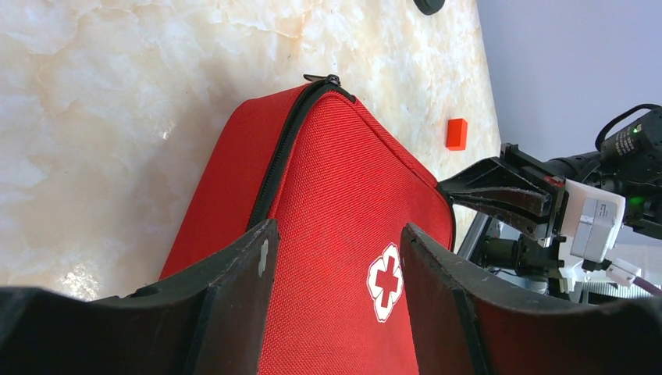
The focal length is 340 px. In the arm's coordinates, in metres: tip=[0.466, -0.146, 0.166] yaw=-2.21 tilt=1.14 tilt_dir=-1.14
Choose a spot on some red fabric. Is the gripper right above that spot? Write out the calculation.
Red fabric: pixel (357, 187)
Going straight down, the gripper lands at: (193, 220)
Gap right in the image ≈ 0.073 m
Gap up in the image ≈ 0.024 m
Image right, in the arm's axes = (cos(yaw), sin(yaw)) = (cos(-2.21), sin(-2.21)) = (-0.597, -0.803)
Image up, in the arm's axes = (-sin(yaw), cos(yaw)) = (0.803, -0.597)
Move = gap right × image right + gap up × image up = 0.073 × (-0.597, -0.803) + 0.024 × (0.803, -0.597) = (-0.024, -0.073) m
New position = tip + move = (0.466, -0.146) + (-0.024, -0.073) = (0.442, -0.219) m
Distance to move = √((-0.024)² + (-0.073)²) = 0.077 m
Lined up (within 0.02 m)? 0.077 ≥ 0.02, so no
